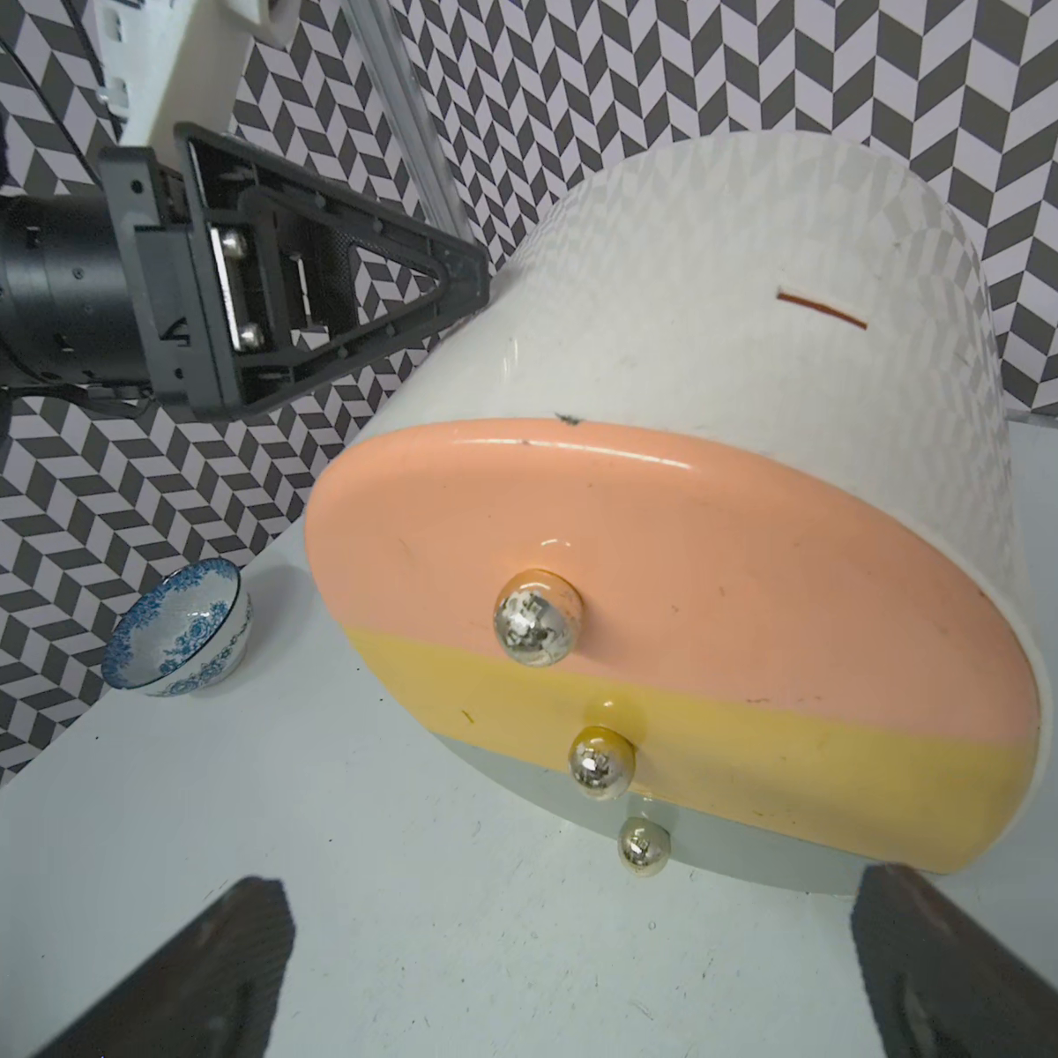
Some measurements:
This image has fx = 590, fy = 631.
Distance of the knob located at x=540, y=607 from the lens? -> 13 centimeters
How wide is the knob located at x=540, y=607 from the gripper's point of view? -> 2 centimeters
